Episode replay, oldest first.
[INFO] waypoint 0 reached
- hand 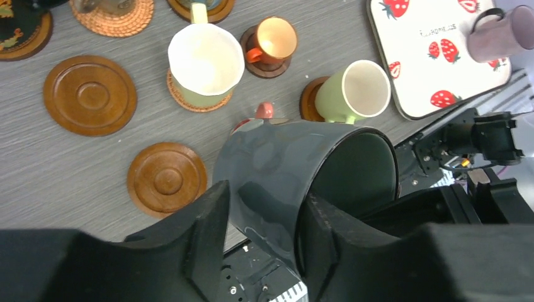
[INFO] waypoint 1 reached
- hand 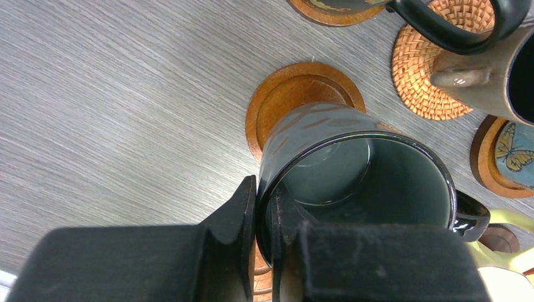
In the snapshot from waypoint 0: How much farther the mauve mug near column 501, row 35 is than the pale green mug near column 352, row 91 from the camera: 9.3 centimeters.
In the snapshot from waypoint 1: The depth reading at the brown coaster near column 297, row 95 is 23.4 centimeters.
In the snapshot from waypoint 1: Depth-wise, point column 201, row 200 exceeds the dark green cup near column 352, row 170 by 8.0 centimeters.
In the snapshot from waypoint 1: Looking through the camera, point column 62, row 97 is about 23.3 centimeters away.
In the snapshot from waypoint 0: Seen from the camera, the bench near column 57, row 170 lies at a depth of 35.4 centimeters.
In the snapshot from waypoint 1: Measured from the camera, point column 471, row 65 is 17.6 centimeters away.
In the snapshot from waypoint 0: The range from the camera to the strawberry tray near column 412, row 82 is 54.5 centimeters.
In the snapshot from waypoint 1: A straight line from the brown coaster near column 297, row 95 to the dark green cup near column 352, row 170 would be 8.3 centimeters long.
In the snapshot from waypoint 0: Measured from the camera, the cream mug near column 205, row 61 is 30.3 centimeters away.
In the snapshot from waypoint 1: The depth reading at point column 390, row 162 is 15.9 centimeters.
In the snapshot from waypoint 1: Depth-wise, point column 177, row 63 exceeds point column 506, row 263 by 6.0 centimeters.
